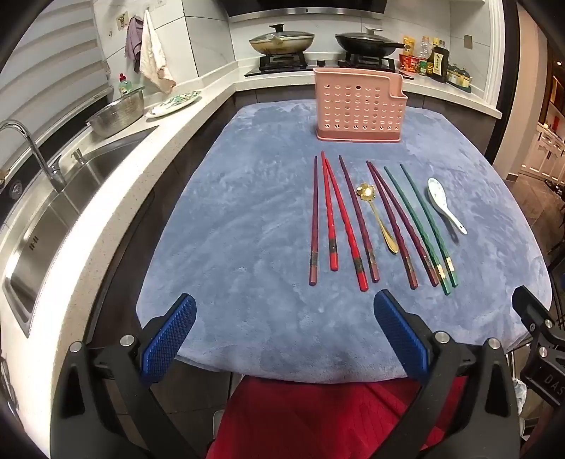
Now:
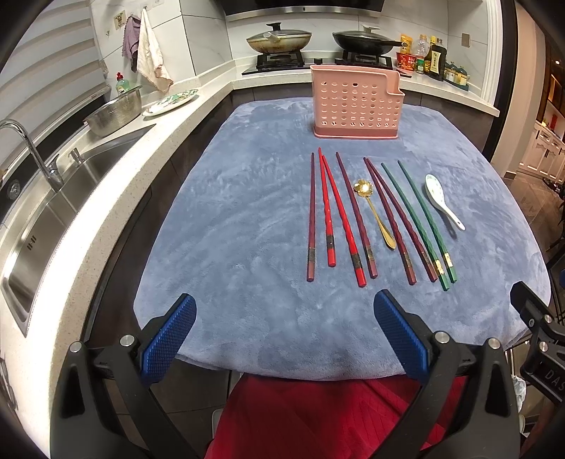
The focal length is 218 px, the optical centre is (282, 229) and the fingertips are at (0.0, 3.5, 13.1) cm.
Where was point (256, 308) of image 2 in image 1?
[258, 310]
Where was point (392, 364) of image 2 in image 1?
[392, 367]
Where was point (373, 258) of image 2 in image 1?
[375, 262]
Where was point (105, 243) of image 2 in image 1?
[107, 245]
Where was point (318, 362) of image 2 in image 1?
[319, 365]
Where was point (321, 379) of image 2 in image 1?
[322, 382]
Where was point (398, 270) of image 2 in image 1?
[400, 274]
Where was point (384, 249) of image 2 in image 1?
[386, 253]
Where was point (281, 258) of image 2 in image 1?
[283, 261]
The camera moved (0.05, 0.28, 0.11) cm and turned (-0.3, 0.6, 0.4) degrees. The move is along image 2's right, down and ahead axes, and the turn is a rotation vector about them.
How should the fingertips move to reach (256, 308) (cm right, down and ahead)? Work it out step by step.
Match in image 1: (258, 310)
Lens distortion: small
Corrected for the turn = (258, 310) rotated by (0.3, -0.6, -0.4) degrees = (256, 309)
Parallax in y = 309 - 308 = 1 px, too small to triangulate
Depth by eye ≈ 21.6 cm
Right of the camera ≈ -2.7 cm
Down from the camera ≈ 8.3 cm
From the fingertips = (right, down, depth) - fingertips = (-2.7, 8.3, 21.6) - (0.0, 3.5, 13.1) = (-2.7, 4.8, 8.5) cm
Between the fingers? no
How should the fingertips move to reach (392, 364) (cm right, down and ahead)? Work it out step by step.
Match in image 1: (392, 367)
Lens distortion: too large to triangulate
Depth by eye ≈ 16.2 cm
Right of the camera ≈ 10.7 cm
Down from the camera ≈ 13.2 cm
From the fingertips = (right, down, depth) - fingertips = (10.7, 13.2, 16.2) - (0.0, 3.5, 13.1) = (10.7, 9.7, 3.1) cm
Between the fingers? no
